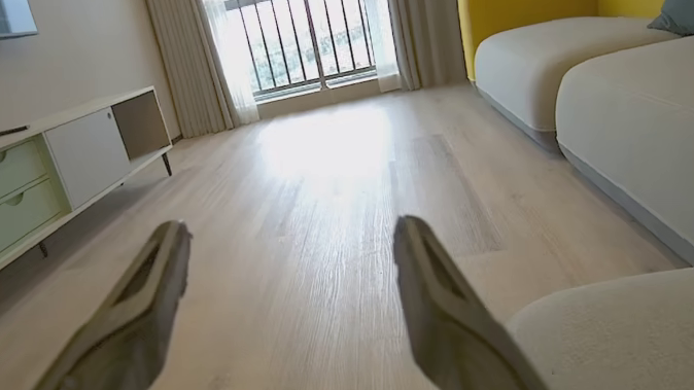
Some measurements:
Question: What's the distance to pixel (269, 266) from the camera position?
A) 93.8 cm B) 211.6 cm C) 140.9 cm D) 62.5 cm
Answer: C

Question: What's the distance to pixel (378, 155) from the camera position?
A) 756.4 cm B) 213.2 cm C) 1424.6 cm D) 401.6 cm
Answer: B

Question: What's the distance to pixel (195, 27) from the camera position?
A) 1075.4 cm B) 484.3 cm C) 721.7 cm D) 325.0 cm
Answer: D

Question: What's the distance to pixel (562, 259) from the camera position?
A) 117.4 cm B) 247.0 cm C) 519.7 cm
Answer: A

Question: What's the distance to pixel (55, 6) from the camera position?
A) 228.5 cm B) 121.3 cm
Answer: A

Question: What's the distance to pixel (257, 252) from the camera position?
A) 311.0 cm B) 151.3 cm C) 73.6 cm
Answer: B

